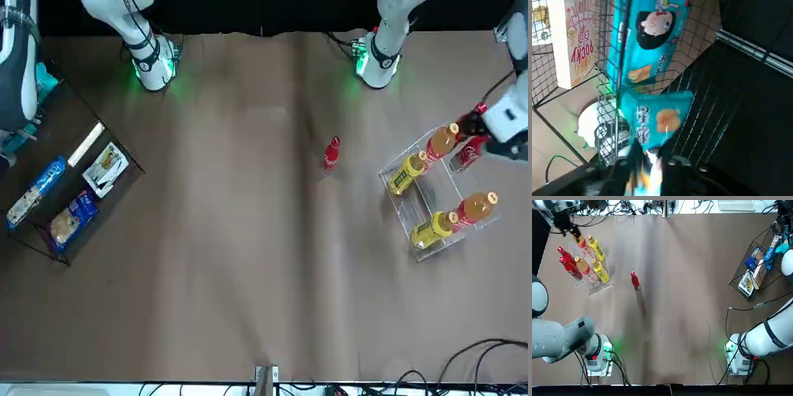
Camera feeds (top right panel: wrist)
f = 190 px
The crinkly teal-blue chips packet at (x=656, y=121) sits 3.5 centimeters from the gripper's fingertips.
